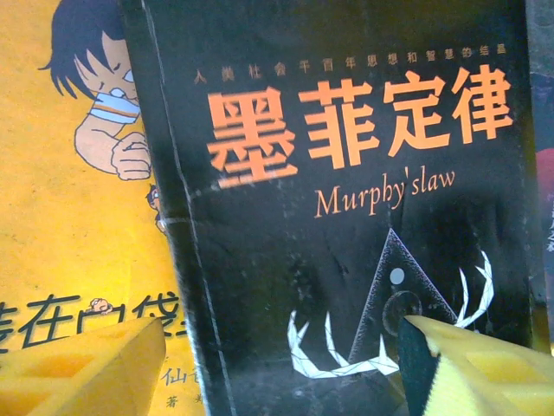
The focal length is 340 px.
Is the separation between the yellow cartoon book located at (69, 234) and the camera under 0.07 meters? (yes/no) No.
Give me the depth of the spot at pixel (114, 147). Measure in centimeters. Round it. 10 centimeters.
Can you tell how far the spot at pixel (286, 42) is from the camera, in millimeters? 102 millimeters.
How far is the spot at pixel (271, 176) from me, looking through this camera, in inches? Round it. 4 inches.
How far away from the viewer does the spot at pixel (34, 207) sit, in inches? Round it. 4 inches.
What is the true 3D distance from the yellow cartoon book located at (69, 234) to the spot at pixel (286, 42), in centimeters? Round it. 9 centimeters.
